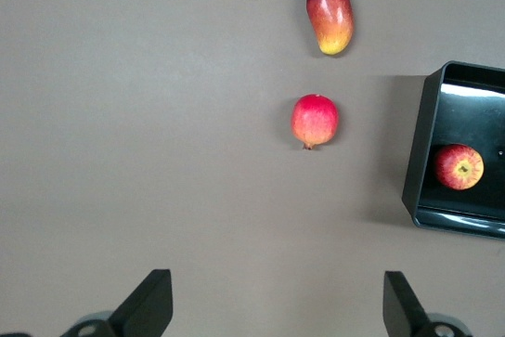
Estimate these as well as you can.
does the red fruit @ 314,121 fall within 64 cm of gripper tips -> yes
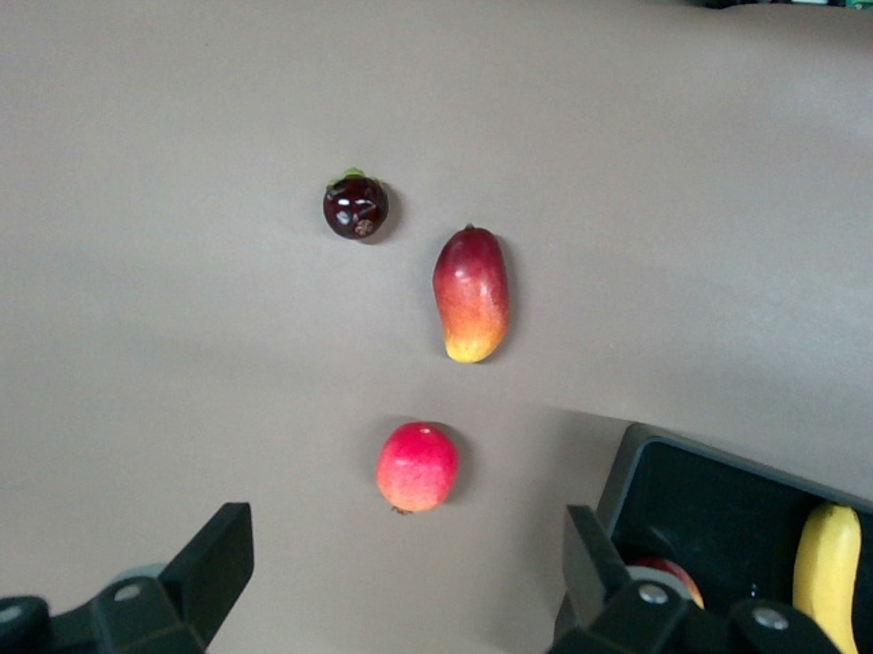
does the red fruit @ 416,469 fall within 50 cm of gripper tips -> yes
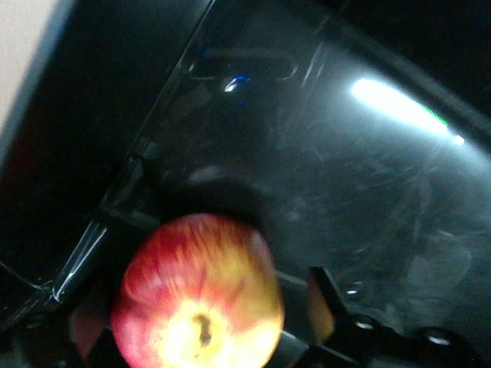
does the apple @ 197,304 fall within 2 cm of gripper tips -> no
